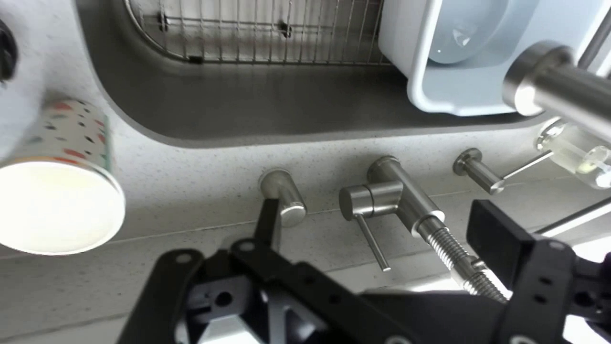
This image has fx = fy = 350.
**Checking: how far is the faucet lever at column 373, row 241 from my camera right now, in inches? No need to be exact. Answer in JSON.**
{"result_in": 16}

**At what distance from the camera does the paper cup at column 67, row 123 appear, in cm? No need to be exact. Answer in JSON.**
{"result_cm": 28}

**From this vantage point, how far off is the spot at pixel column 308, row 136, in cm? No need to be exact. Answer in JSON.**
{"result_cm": 45}

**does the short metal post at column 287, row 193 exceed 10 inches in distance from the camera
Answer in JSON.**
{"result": true}

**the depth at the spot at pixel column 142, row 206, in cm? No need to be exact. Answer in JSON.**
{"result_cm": 41}

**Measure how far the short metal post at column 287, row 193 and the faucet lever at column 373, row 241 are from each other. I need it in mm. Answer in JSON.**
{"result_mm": 117}

